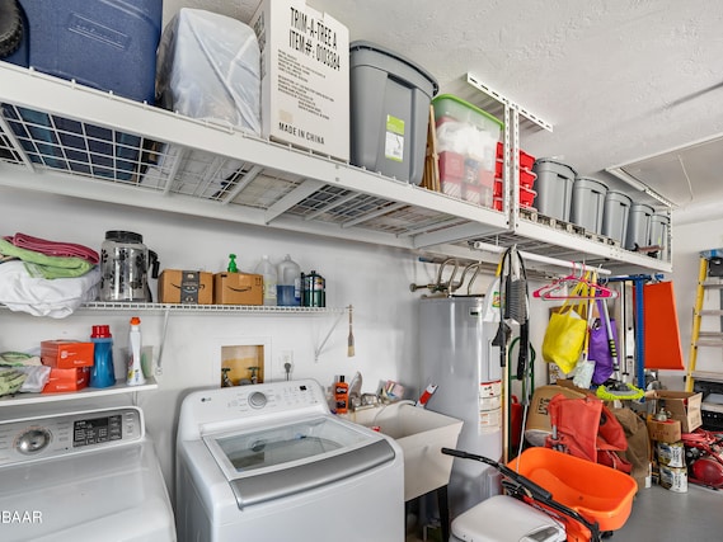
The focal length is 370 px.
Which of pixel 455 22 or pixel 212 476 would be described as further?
pixel 455 22

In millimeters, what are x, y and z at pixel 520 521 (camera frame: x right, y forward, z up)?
(700, 1664, -1110)

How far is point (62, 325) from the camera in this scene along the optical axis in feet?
4.50

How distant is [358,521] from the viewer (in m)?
1.20

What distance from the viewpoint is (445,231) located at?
210 centimetres

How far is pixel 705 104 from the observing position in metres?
2.03

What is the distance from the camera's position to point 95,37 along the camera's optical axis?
865 mm

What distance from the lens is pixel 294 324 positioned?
6.59 feet

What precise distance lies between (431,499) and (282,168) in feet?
7.06

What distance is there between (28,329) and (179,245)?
0.63 meters

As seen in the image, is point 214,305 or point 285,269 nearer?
point 214,305

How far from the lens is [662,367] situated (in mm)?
3448

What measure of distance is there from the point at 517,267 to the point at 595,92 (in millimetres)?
948

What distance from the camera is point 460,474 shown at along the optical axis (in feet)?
7.31

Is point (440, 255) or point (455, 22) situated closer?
point (455, 22)

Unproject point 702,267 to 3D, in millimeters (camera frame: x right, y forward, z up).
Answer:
(3429, 3875, 39)

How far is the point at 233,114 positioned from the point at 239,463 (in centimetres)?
120

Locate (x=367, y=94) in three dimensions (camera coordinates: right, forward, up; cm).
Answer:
(2, 135, 65)

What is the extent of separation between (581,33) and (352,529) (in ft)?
6.64

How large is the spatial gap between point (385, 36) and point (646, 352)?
3695 mm

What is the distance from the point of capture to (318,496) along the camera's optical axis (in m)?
1.11

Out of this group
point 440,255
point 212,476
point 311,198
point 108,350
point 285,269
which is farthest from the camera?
point 440,255

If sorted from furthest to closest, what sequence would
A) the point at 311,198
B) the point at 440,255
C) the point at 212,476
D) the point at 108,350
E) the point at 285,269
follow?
the point at 440,255 > the point at 285,269 > the point at 311,198 > the point at 108,350 > the point at 212,476
